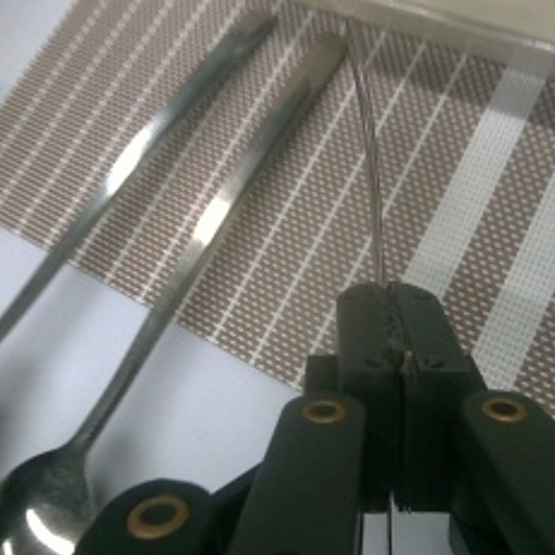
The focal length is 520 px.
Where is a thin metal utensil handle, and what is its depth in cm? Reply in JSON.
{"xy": [303, 87], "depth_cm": 14.7}
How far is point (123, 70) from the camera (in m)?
0.170
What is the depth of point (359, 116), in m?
0.147
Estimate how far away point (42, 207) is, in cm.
16.0
